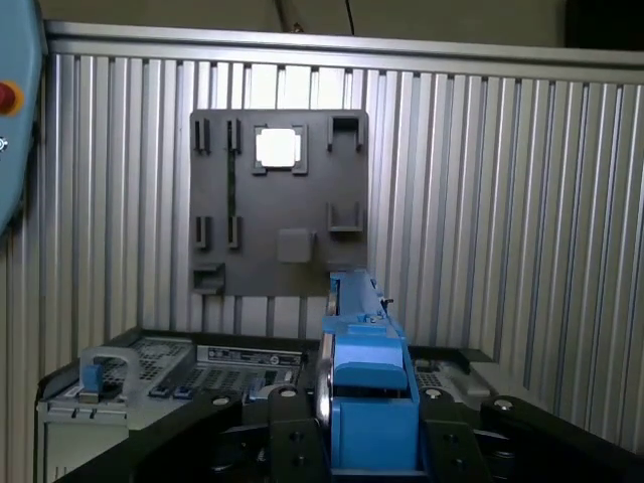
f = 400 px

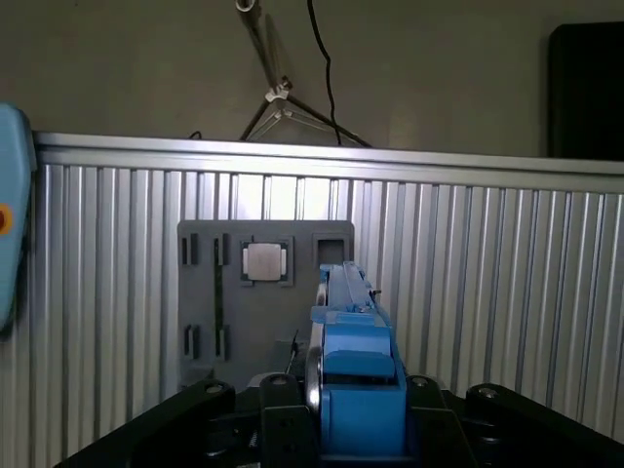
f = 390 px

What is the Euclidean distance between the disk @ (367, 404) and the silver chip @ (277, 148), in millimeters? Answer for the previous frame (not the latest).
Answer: 375
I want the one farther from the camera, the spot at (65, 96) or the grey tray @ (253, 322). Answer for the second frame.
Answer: spot at (65, 96)
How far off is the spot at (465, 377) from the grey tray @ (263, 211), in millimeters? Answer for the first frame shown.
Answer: 282
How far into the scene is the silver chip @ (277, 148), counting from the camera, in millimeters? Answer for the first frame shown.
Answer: 442
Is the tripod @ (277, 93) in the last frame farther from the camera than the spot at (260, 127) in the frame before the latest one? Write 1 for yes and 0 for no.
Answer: 1
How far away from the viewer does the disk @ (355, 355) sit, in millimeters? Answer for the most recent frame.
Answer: 114
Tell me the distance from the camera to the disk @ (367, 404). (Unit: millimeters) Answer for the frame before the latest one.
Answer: 105
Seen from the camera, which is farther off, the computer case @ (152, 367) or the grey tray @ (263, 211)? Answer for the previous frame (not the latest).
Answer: grey tray
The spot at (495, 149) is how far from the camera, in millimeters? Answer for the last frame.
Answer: 1236
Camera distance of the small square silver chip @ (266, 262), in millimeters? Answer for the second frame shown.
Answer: 434
